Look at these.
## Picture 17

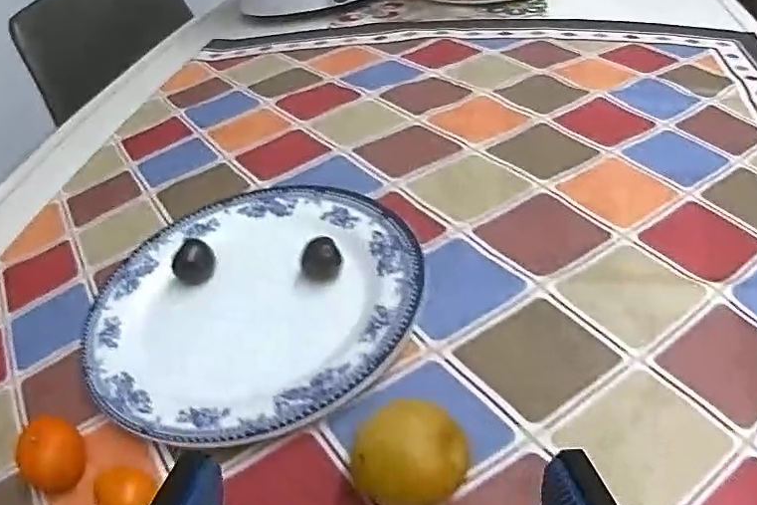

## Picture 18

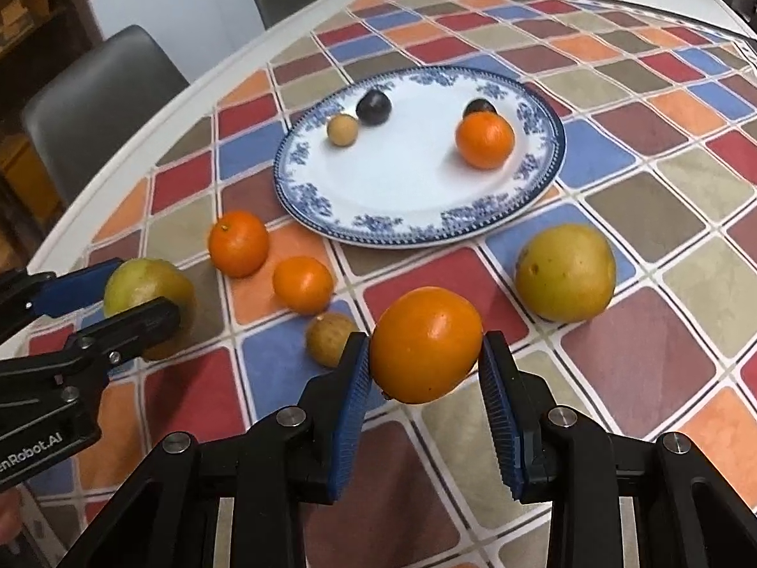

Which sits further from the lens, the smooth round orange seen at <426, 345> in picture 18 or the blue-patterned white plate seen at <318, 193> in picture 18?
Farther: the blue-patterned white plate
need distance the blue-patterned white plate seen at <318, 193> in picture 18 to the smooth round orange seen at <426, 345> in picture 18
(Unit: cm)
Best guess: 18.0 cm.
